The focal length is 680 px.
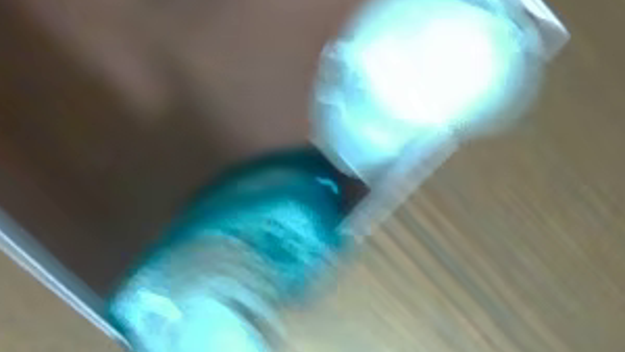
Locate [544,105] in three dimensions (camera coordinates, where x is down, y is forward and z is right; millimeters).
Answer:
(-35, 330, 117)

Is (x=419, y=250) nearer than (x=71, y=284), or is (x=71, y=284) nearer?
(x=71, y=284)

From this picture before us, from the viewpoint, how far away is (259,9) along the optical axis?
31.8 centimetres

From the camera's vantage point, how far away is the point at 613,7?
12.72 inches

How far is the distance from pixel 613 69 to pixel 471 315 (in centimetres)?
14.5

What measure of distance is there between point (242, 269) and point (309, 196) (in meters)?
0.041

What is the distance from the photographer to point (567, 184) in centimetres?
33.7

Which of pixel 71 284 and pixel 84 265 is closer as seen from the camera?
pixel 71 284

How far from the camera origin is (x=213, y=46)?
0.320 metres

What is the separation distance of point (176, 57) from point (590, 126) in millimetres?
207

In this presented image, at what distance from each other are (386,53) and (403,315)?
183mm

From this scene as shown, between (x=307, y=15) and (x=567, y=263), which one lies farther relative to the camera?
(x=567, y=263)

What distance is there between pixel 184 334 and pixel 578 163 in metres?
0.231

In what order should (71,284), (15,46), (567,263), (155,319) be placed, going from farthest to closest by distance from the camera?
(567,263), (15,46), (71,284), (155,319)

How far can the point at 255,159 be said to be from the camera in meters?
0.329

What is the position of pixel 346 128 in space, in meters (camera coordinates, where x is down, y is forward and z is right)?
(-0.016, 0.228, 0.012)

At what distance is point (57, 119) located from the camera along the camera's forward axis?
12.70 inches

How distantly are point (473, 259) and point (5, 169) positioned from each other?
0.220 meters

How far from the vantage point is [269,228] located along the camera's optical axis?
0.670 ft

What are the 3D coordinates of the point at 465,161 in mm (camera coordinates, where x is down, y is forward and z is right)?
(-7, 334, 77)

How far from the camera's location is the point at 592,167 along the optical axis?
33.6cm

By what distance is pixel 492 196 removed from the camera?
13.25 inches

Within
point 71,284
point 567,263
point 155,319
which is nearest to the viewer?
point 155,319
